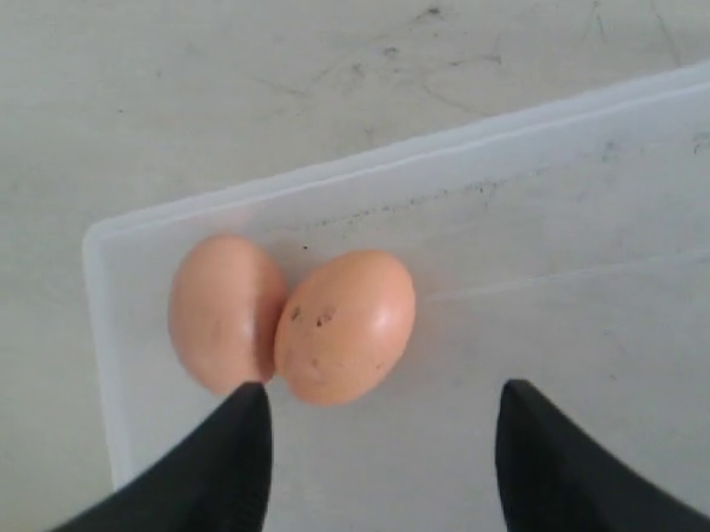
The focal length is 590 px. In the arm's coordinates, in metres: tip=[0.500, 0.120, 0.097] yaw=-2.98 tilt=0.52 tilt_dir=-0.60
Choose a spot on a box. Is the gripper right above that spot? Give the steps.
Box: pixel (583, 238)
Spot straight below the gripper: (482, 354)
Offset right in the picture: about 0.032 m
Offset up in the picture: about 0.041 m
Picture right, in the arm's axes = (cos(yaw), sin(yaw)) = (cos(-2.98), sin(-2.98)) = (-0.987, -0.161)
Picture up, in the arm's axes = (-sin(yaw), cos(yaw)) = (0.161, -0.987)
Move = offset right * picture right + offset up * picture up = 0.032 * (-0.987, -0.161) + 0.041 * (0.161, -0.987) = (-0.025, -0.046) m
Target = tip + move = (0.500, 0.120) + (-0.025, -0.046) = (0.475, 0.074) m
Length of the move = sqrt((-0.025)^2 + (-0.046)^2) = 0.052 m
Lined up (within 0.02 m)? 0.052 >= 0.02, so no
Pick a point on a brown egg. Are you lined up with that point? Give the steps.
Brown egg: pixel (344, 326)
Spot straight below the gripper: (482, 354)
Offset right in the picture: about -0.032 m
Offset up in the picture: about 0.012 m
Picture right, in the arm's axes = (cos(yaw), sin(yaw)) = (cos(-2.98), sin(-2.98)) = (-0.987, -0.161)
Picture up, in the arm's axes = (-sin(yaw), cos(yaw)) = (0.161, -0.987)
Move = offset right * picture right + offset up * picture up = -0.032 * (-0.987, -0.161) + 0.012 * (0.161, -0.987) = (0.034, -0.007) m
Target = tip + move = (0.500, 0.120) + (0.034, -0.007) = (0.534, 0.113) m
Length of the move = sqrt(0.034^2 + (-0.007)^2) = 0.035 m
Lined up (within 0.02 m)? 0.035 >= 0.02, so no
